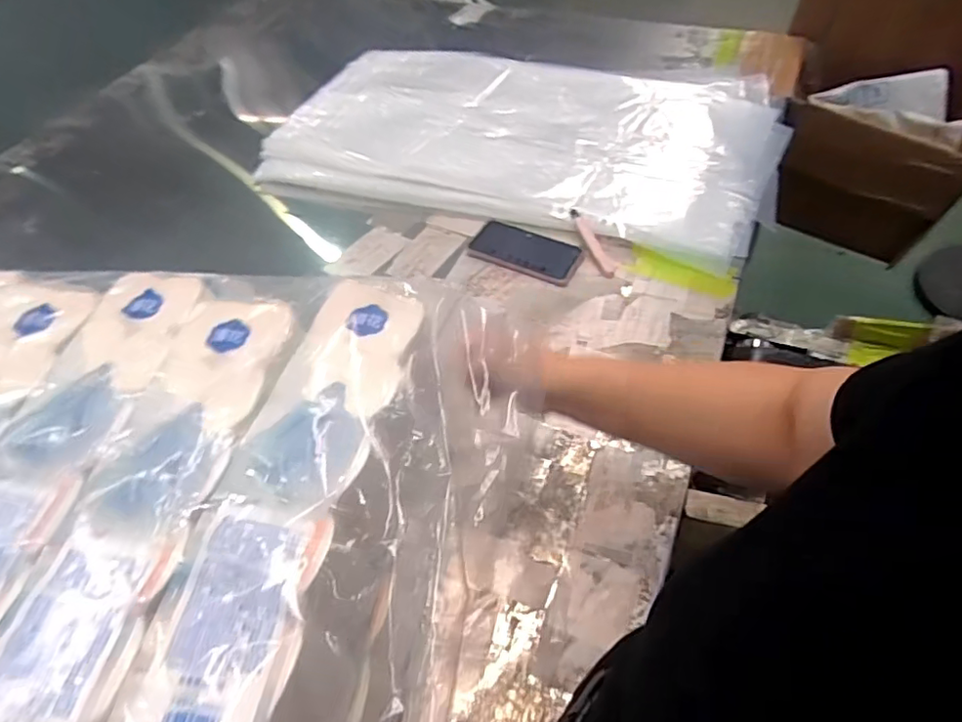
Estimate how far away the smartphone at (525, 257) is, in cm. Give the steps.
Edge pixels: (475, 235), (576, 270)
Physical size across the view: about 16.1 cm
Size in pixels = sqrt((576 - 475)^2 + (270 - 235)^2) = 107 px
Focal length: about 590 px
Depth = focal length * physical size / size in pixels = 590 * 16.1 / 107 = 88.8 cm
